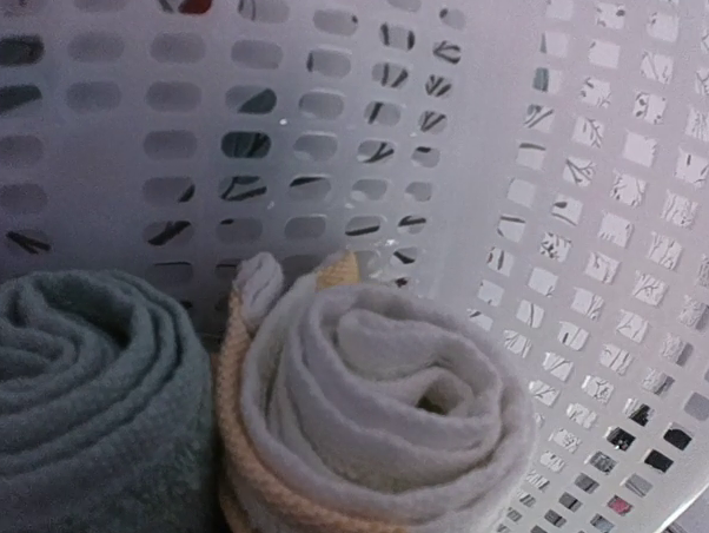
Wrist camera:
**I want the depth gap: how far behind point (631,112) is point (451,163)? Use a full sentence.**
Taking point (631,112) as the reference, point (451,163) is farther away by 0.04 meters.

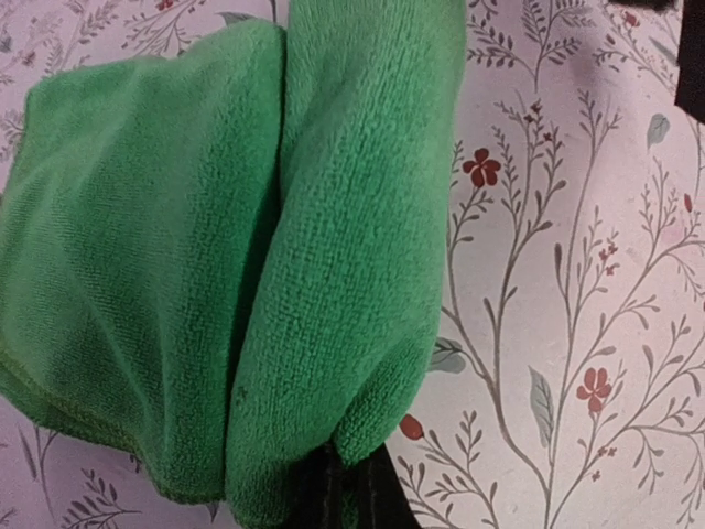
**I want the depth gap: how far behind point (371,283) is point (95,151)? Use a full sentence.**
Taking point (371,283) as the reference, point (95,151) is farther away by 0.04 meters.

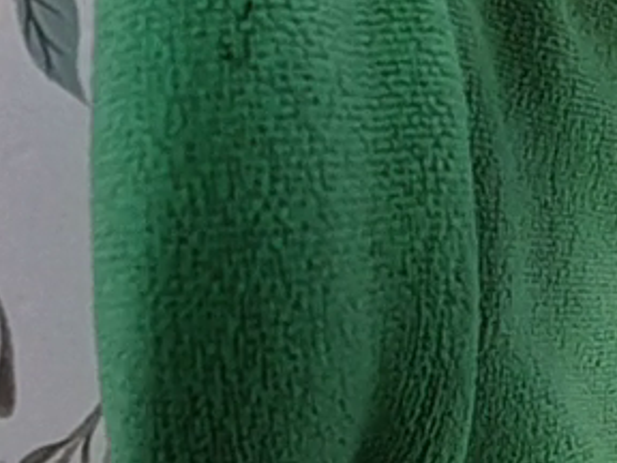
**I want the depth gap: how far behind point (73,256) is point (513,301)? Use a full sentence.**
Taking point (73,256) as the reference, point (513,301) is farther away by 0.02 meters.

